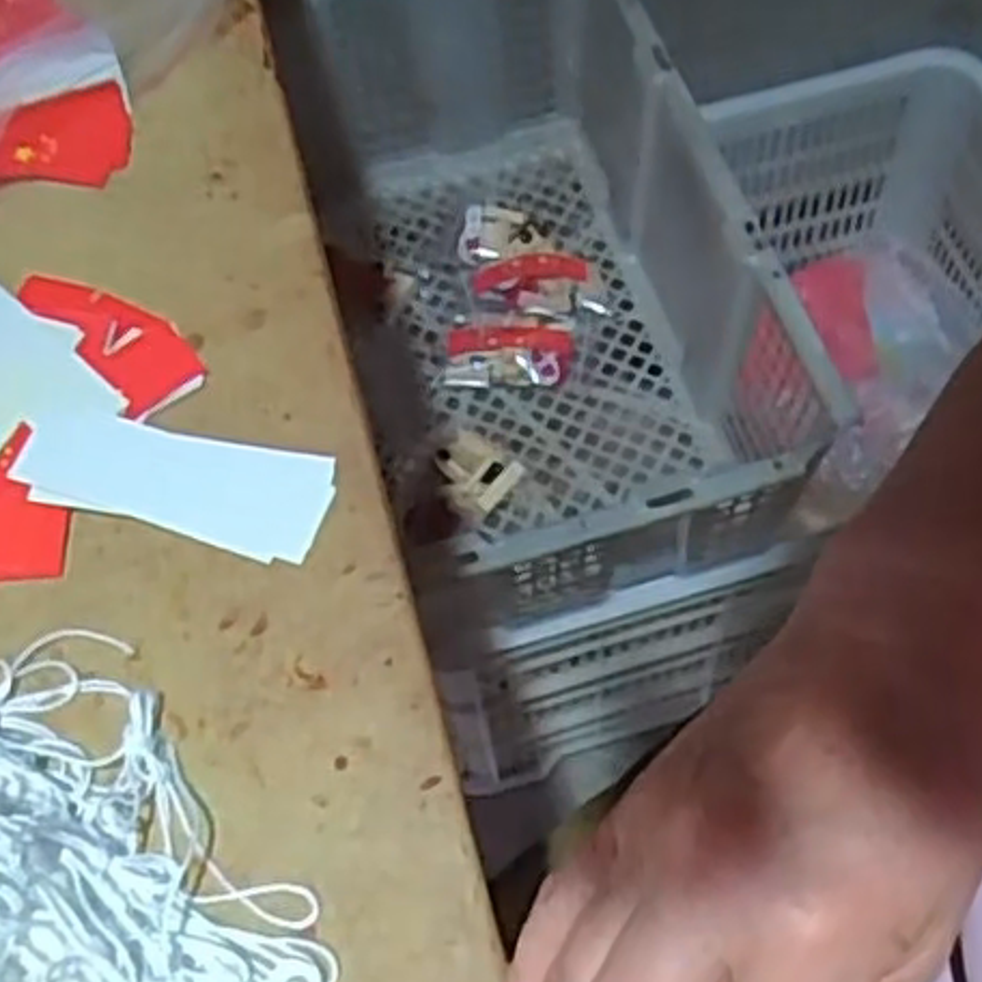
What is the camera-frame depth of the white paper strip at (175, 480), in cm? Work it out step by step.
Edges: (16, 457), (326, 515)
True span across the view: about 9.5 cm
Apparent span = sqrt((326 - 16)^2 + (515 - 457)^2) = 315 px
Focal length: about 1220 px
Depth = focal length * true span / apparent span = 1220 * 9.5 / 315 = 36.8 cm
